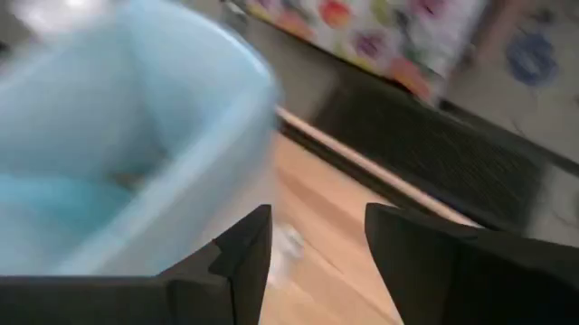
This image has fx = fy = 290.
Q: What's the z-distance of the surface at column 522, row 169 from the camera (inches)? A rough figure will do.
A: 29in
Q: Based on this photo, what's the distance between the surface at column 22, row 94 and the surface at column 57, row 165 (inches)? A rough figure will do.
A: 3in
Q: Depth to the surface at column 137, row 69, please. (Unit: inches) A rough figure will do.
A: 12in
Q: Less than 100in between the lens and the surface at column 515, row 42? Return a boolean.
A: true
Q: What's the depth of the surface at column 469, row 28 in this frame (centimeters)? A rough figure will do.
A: 96cm
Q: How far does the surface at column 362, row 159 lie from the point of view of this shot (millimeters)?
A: 488mm
